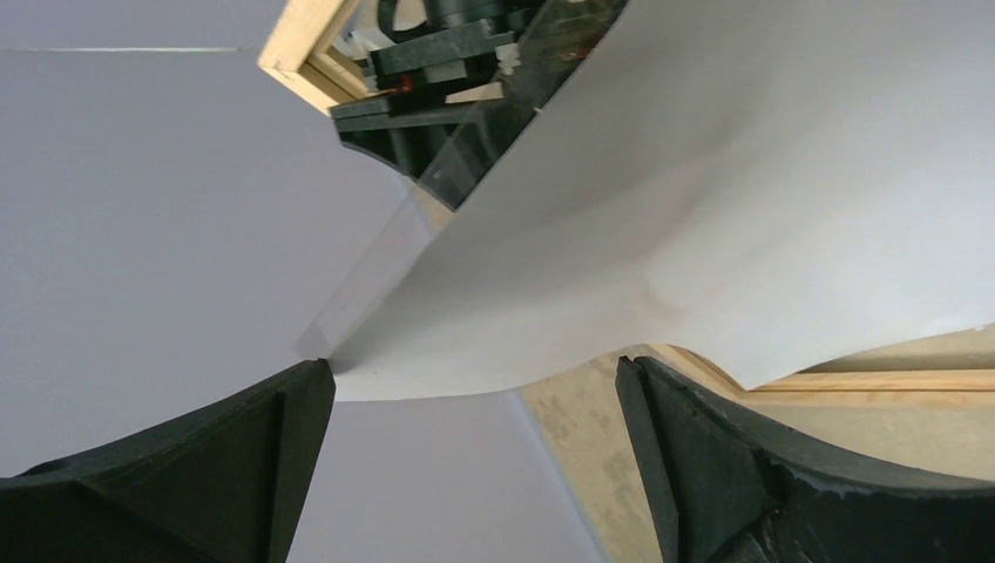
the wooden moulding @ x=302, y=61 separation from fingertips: 160 mm
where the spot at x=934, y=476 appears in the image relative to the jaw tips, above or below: below
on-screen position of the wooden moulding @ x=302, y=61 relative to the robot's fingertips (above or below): above
